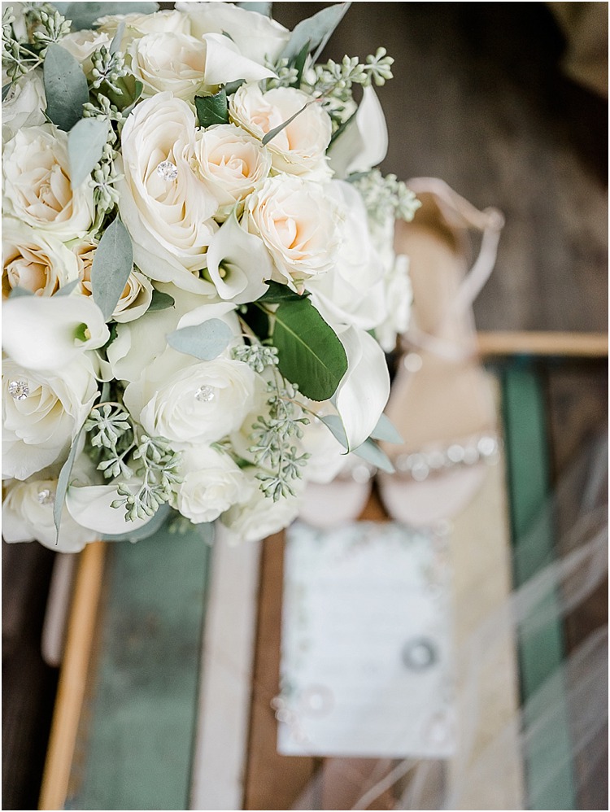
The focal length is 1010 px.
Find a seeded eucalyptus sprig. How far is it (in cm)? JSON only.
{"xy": [275, 425], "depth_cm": 42.9}
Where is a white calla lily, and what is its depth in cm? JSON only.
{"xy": [361, 386], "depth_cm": 42.2}
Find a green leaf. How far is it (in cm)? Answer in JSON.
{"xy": [64, 483], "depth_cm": 40.7}
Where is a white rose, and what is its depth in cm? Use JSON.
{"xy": [166, 197], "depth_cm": 40.3}
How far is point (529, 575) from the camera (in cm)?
75.9
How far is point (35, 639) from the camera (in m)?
0.71
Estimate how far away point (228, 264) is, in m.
0.42
